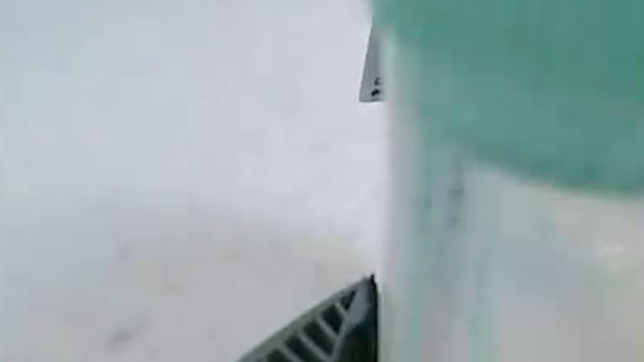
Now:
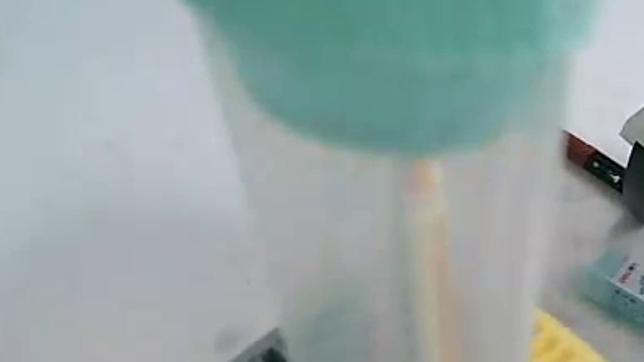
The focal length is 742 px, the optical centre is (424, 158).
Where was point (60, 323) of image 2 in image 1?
out of view
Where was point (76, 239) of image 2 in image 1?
out of view
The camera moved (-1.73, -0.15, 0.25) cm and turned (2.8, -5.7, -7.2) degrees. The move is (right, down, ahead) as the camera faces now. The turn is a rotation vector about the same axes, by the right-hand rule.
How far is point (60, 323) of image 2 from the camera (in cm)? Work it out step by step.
Match in image 1: out of view, so can't triangulate
Estimated depth ≈ 26.9 cm
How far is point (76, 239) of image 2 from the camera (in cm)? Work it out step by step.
Match in image 1: out of view, so can't triangulate
Estimated depth ≈ 29.7 cm
